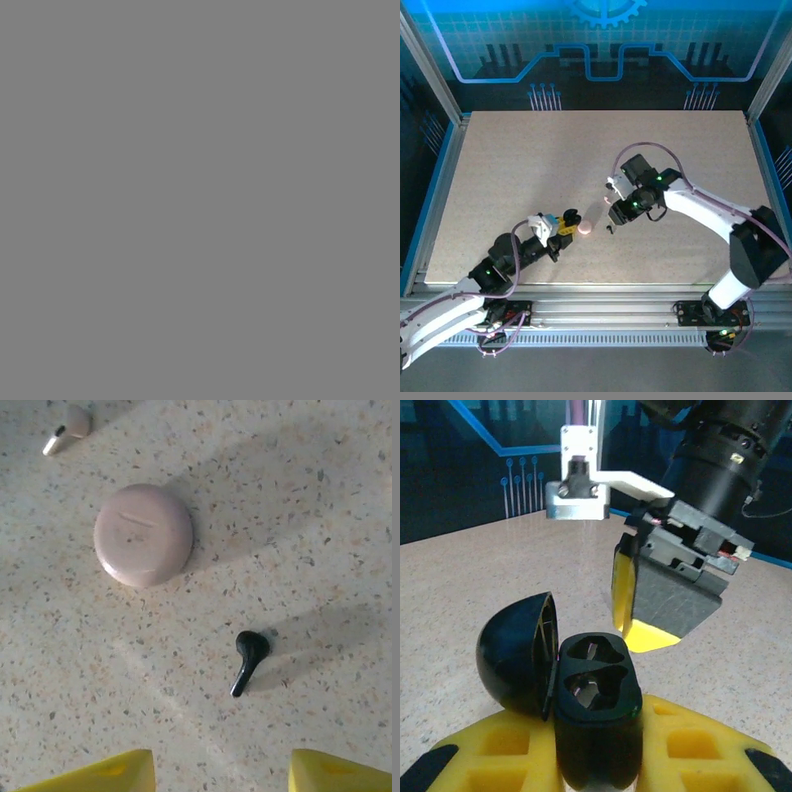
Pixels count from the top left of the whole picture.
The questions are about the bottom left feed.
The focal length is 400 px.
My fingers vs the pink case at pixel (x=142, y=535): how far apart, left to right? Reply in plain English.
The lateral offset of the pink case at pixel (x=142, y=535) from the gripper fingertips is 4cm to the left.

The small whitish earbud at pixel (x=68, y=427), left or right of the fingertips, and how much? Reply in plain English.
Lining my fingers up with the small whitish earbud at pixel (x=68, y=427) takes a sideways move of 8cm to the left.

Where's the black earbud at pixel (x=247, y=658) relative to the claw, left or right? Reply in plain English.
Measured against the claw, the black earbud at pixel (x=247, y=658) lies right.

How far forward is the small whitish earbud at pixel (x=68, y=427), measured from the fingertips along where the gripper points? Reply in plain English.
The gripper's remaining advance to be level with the small whitish earbud at pixel (x=68, y=427) is 16cm.

